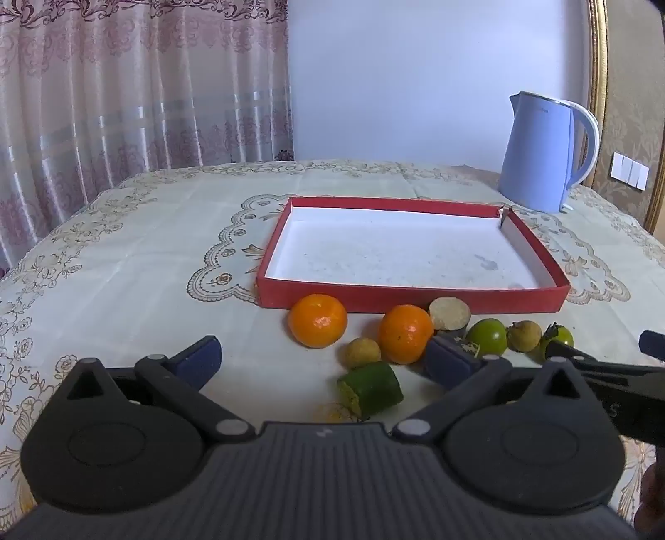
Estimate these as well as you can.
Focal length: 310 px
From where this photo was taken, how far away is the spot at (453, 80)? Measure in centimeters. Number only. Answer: 94.6
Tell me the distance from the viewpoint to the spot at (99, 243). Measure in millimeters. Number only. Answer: 389
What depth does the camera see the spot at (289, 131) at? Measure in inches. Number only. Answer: 53.2
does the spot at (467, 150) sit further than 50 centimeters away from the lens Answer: Yes.
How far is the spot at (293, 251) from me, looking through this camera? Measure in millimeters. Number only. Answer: 360
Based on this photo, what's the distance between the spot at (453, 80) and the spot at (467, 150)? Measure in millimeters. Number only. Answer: 287
